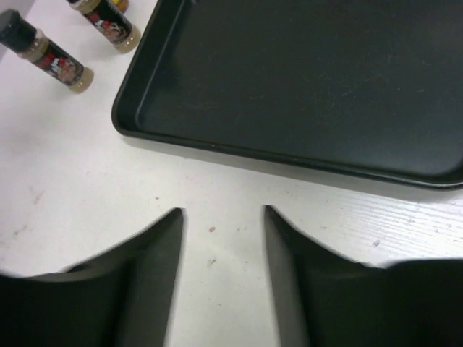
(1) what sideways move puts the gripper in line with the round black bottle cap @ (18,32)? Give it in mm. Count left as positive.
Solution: +225
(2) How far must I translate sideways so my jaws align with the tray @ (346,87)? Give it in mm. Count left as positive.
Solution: -103
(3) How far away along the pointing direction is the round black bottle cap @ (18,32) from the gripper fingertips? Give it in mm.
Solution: 234
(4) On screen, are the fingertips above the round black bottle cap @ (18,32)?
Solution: no
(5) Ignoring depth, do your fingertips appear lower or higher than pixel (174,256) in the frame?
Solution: higher
